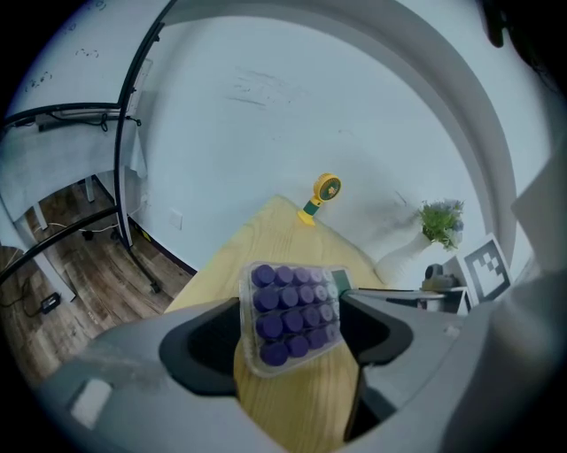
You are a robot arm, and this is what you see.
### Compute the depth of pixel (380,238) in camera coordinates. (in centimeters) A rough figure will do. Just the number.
45

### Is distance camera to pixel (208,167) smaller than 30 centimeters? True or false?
False

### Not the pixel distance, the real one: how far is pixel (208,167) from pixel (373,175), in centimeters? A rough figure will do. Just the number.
58

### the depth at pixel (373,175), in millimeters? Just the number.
367

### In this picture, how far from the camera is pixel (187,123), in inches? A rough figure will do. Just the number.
14

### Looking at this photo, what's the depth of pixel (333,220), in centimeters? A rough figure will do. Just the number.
45

